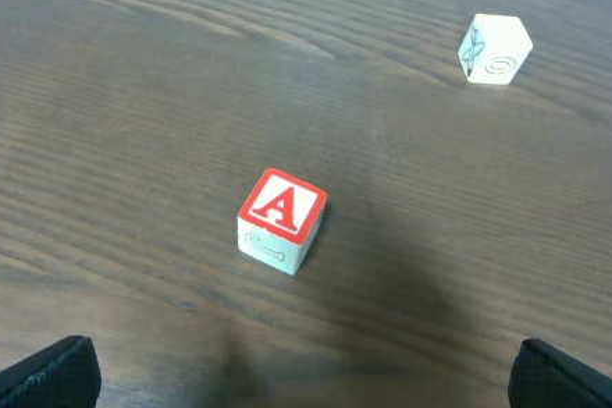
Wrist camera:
How wide should I open the fingers to get around the cube at (x=280, y=215), in centimeters?

3.2 centimetres

The cube at (x=280, y=215) is how far from the camera, in centimeters?

18.8 centimetres

